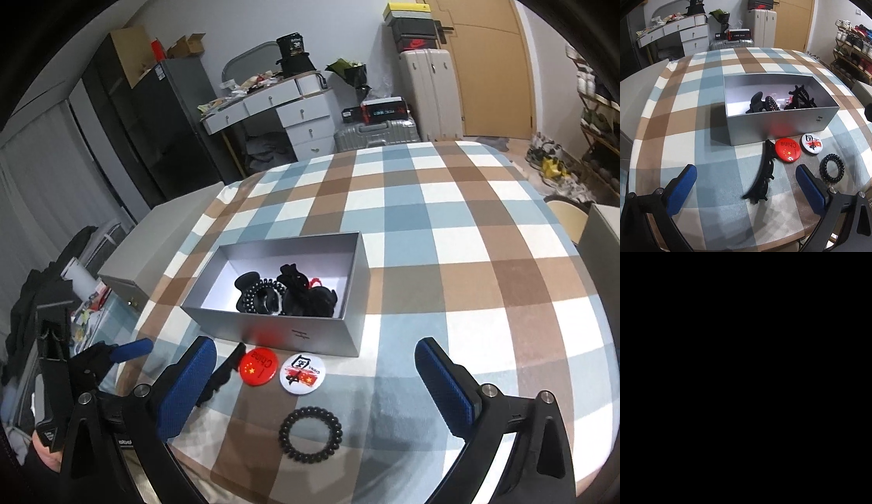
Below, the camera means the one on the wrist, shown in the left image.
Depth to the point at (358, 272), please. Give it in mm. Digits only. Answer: 201
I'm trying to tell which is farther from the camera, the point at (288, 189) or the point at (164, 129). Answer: point at (164, 129)
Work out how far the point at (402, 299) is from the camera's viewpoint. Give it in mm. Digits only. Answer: 225
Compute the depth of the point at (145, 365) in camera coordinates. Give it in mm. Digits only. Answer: 264
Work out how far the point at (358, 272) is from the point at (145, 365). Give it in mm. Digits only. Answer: 325
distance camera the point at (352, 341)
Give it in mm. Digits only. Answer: 178
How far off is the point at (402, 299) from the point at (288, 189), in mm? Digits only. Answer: 366
